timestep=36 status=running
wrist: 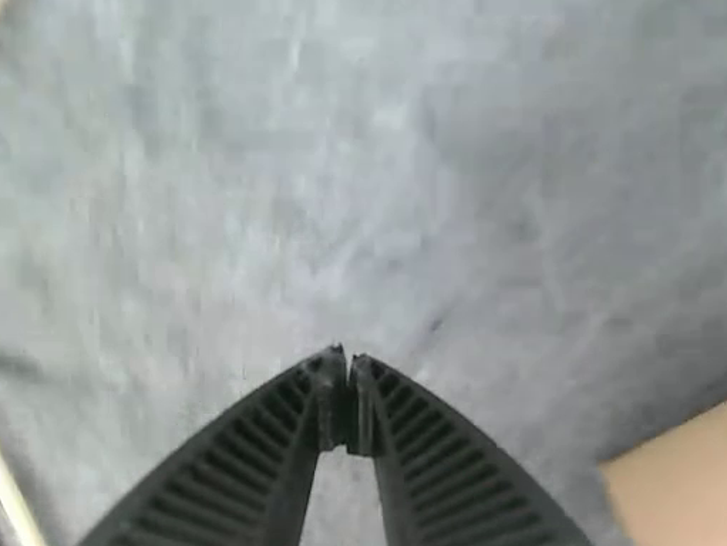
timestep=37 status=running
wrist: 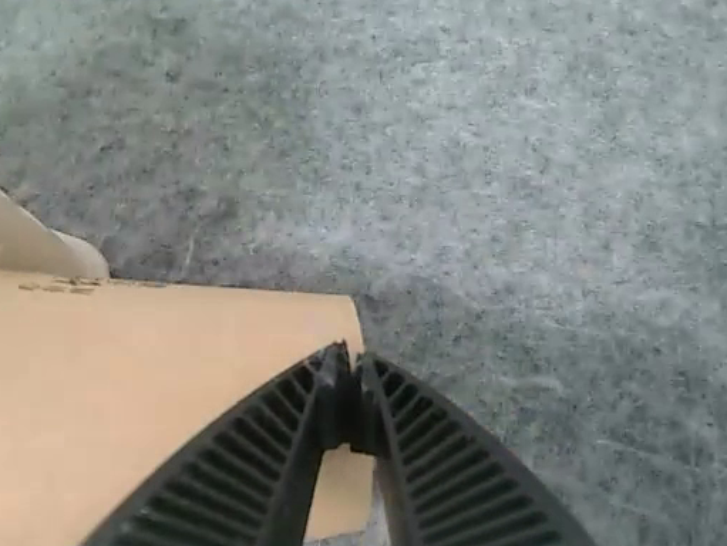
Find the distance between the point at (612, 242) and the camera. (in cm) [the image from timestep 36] About 18.9 cm
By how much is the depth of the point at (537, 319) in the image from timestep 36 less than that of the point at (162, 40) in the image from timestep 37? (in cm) 4.8 cm
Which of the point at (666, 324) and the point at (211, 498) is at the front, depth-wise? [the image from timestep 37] The point at (211, 498)
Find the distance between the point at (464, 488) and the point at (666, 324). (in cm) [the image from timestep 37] About 10.6 cm
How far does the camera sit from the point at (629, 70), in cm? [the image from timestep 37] About 20.7 cm
